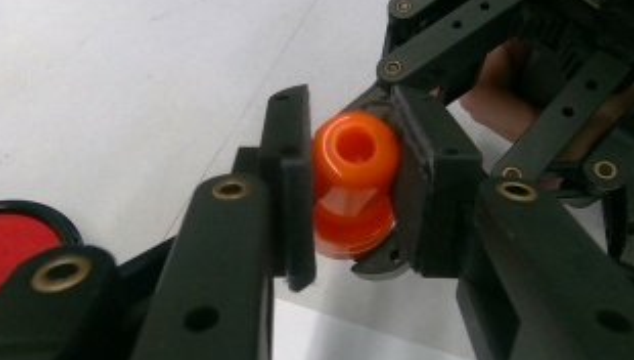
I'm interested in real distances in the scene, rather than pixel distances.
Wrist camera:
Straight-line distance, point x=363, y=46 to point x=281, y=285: 17.8 cm.
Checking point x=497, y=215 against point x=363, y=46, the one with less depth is point x=497, y=215.
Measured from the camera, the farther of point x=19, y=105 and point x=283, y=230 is point x=19, y=105.
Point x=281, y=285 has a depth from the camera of 18.7 cm.
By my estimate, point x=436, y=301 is 19.2 cm from the camera.
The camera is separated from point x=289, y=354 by 17.0 cm.
